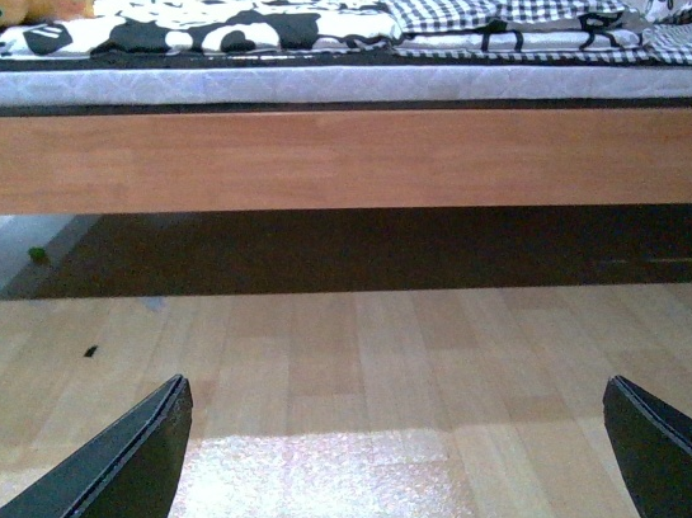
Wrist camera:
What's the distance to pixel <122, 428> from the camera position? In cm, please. 8.2 cm.
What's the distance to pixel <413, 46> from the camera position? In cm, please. 89.5 cm.
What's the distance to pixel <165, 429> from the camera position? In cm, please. 8.8 cm.
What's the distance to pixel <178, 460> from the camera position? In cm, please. 9.4 cm.
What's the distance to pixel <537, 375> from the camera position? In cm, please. 92.0 cm.
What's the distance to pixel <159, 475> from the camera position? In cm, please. 8.6 cm.
